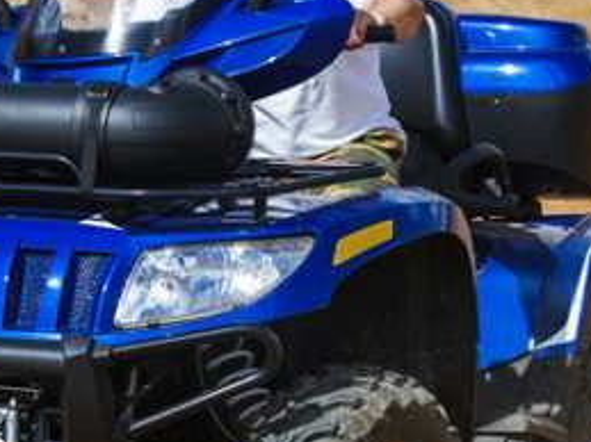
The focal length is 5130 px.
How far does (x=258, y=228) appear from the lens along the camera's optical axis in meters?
11.1

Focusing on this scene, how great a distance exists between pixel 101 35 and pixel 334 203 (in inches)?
37.2

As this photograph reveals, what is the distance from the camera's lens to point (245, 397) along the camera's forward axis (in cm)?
1174

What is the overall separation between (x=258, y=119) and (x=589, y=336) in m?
1.95

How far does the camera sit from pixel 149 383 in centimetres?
1137

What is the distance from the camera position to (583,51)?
15.1 metres

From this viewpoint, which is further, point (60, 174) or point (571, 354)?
point (571, 354)

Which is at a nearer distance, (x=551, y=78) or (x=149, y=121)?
(x=149, y=121)

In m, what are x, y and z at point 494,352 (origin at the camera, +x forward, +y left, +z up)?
(13.86, -0.54, -0.35)

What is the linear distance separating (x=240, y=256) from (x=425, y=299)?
1.86m

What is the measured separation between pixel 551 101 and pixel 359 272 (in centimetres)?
241

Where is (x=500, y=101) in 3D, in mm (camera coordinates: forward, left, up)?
(14882, -596, 348)

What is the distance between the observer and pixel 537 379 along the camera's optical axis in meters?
14.3

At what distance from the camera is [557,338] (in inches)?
562

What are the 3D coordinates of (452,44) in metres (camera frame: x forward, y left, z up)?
(14.57, -0.45, 0.50)

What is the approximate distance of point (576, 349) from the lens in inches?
563

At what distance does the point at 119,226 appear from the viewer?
36.9ft

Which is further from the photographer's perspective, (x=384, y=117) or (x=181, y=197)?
(x=384, y=117)

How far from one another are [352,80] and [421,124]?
4.28 ft

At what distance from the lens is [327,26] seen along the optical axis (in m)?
12.2

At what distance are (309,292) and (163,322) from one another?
36 cm
